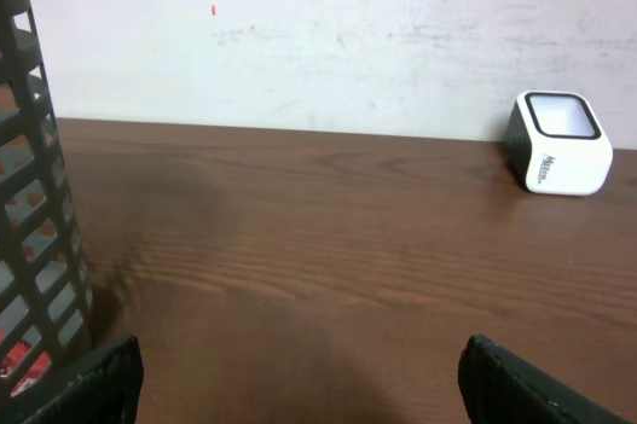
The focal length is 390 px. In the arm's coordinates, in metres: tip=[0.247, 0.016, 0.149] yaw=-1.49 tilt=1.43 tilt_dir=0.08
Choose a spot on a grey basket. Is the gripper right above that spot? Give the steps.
Grey basket: at (0, 295)
Spot straight below the gripper: below the picture
Offset right in the picture ≈ -0.138 m
Offset up in the picture ≈ 0.069 m
Picture right, in the arm's axes = (cos(yaw), sin(yaw)) = (cos(-1.49), sin(-1.49)) = (0.081, -0.997)
Picture up, in the arm's axes = (-sin(yaw), cos(yaw)) = (0.997, 0.081)
Move = offset right × picture right + offset up × picture up = -0.138 × (0.081, -0.997) + 0.069 × (0.997, 0.081) = (0.058, 0.143) m
Target = tip + move = (0.247, 0.016) + (0.058, 0.143) = (0.305, 0.159) m
Length of the move = √(0.058² + 0.143²) = 0.154 m
Lined up (within 0.02 m)? 0.154 ≥ 0.02, so no
